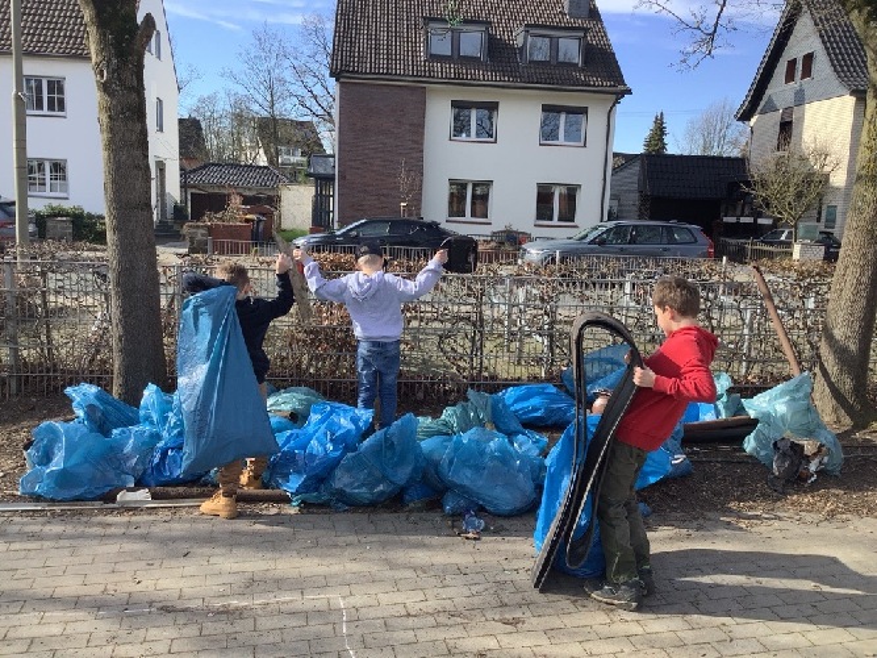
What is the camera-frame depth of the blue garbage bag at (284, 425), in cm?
571.1
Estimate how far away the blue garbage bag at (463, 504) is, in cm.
489.1
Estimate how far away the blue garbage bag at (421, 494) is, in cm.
505.1
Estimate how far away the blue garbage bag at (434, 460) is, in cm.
506.6
